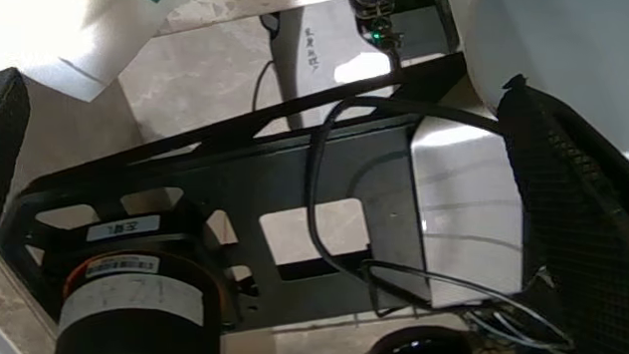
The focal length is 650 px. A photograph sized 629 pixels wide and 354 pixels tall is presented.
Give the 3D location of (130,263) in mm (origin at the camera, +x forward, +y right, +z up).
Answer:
(328, -95, -44)

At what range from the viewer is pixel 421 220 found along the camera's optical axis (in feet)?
1.16

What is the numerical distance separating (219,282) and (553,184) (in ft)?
0.88

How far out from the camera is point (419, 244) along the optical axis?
37.0 centimetres

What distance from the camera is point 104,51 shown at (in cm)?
23.6

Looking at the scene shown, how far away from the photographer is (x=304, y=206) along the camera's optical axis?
0.35 meters

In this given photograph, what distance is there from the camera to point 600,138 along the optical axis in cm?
11.8

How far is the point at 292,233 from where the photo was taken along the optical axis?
364 millimetres

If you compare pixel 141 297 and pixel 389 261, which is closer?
pixel 141 297

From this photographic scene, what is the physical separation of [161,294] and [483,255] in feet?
0.58

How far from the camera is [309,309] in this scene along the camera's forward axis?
0.41 meters

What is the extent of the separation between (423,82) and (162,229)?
151mm

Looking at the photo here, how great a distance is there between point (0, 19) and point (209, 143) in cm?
13.0

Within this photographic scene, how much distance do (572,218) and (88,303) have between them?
0.858ft

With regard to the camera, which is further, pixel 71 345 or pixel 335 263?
pixel 335 263

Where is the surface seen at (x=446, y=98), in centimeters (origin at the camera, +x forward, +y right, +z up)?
(31.9, 6.1, 3.8)

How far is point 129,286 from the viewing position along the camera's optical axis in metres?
0.32

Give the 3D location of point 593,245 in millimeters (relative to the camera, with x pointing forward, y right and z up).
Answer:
(107, 41, -10)

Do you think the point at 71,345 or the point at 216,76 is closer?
the point at 71,345

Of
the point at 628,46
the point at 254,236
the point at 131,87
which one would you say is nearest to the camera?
the point at 628,46

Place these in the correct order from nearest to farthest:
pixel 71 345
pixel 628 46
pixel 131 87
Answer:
pixel 628 46 → pixel 71 345 → pixel 131 87

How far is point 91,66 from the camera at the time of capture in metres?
0.24

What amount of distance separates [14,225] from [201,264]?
0.11 metres
